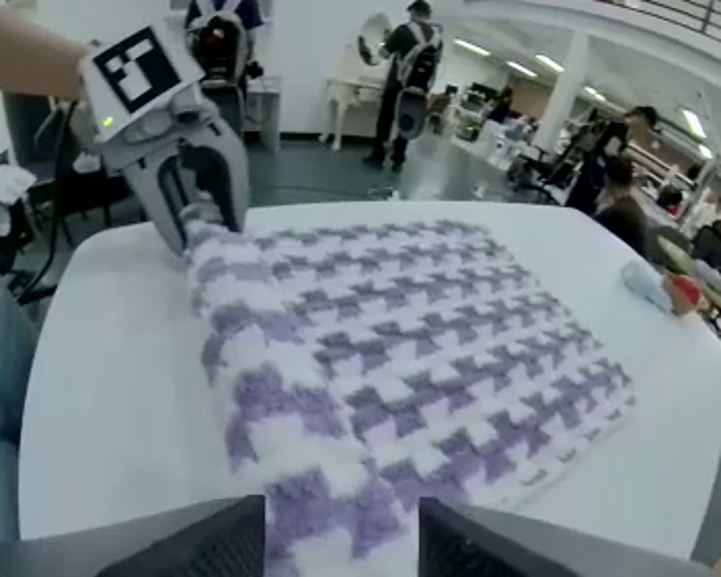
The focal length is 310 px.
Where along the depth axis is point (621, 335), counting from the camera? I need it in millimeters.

That's 378 mm.

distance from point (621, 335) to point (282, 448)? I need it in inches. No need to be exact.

Best guess: 19 in.

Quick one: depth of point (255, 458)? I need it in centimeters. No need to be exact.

Point (255, 458) sits about 12 cm away.

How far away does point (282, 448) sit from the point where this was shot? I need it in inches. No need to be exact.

5 in from the camera.

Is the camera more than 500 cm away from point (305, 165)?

no

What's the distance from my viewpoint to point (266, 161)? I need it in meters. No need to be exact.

About 3.27 m.

